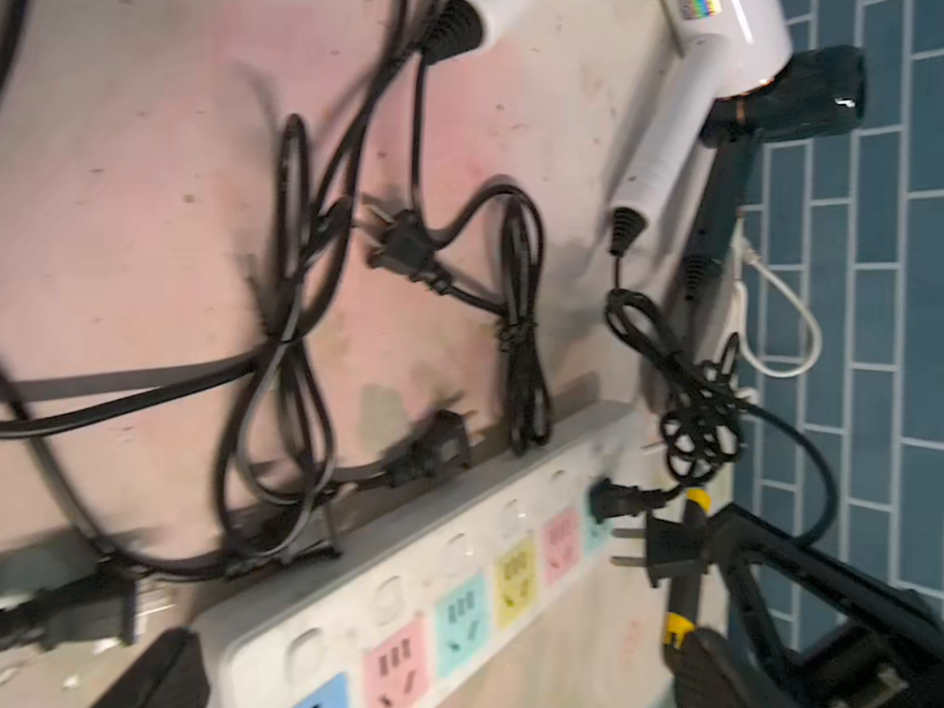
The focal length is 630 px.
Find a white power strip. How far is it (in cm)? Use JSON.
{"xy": [336, 651], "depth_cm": 23.6}
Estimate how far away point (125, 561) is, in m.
0.205
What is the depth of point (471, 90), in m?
0.328
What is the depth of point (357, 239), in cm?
27.6
